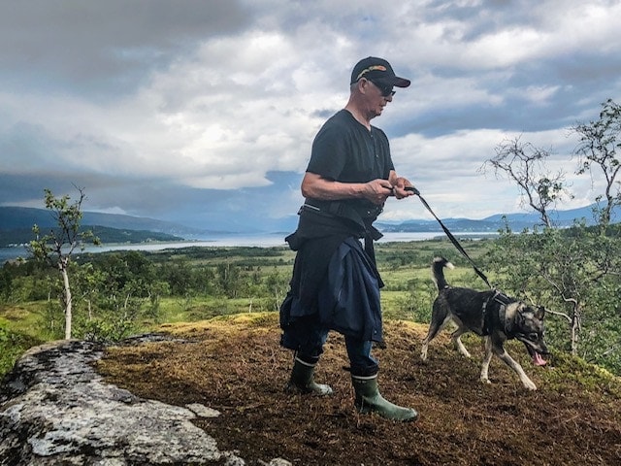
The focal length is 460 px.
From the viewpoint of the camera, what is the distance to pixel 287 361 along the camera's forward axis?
7031 mm

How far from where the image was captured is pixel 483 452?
3.91 m

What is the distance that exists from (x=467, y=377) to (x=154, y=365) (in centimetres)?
466

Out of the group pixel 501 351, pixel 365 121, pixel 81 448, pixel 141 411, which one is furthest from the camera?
pixel 501 351

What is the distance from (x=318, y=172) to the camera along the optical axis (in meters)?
4.58

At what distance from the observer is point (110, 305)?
4619cm

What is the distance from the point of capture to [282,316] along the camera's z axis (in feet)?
17.0

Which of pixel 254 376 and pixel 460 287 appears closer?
pixel 254 376

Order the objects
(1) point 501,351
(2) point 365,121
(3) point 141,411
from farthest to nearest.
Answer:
(1) point 501,351 → (2) point 365,121 → (3) point 141,411

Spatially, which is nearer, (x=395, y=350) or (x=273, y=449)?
(x=273, y=449)

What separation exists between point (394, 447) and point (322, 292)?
153 cm

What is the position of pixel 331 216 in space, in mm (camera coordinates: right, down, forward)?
(212, -173, 4703)

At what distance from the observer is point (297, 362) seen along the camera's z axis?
17.1ft

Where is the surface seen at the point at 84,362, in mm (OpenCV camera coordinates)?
(-2955, 1697, 6055)

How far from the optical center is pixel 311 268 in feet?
15.4

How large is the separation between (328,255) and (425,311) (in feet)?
111

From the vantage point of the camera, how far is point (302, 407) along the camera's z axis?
468 cm

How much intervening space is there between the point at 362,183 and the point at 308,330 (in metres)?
1.72

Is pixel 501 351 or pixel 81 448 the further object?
pixel 501 351

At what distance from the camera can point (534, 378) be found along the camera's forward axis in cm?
761

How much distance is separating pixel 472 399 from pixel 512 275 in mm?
13596

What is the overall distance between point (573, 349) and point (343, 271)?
14.5m

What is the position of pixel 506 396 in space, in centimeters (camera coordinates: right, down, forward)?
(266, 221, 625)
